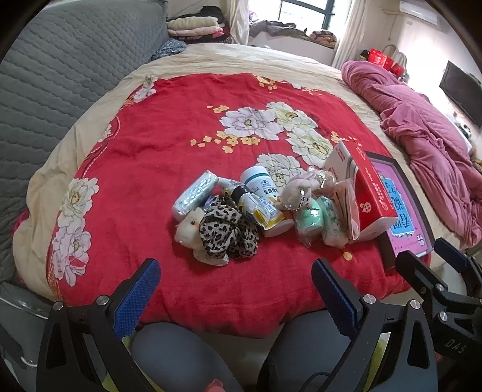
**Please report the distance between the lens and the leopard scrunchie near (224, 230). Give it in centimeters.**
21.4 cm

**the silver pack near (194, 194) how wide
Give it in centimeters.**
2.9 cm

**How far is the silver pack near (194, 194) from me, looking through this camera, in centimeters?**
24.0 cm

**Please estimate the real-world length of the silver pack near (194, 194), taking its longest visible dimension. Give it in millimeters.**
81 mm

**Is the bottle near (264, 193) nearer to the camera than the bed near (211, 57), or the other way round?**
the bottle

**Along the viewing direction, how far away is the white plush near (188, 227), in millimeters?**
225 mm

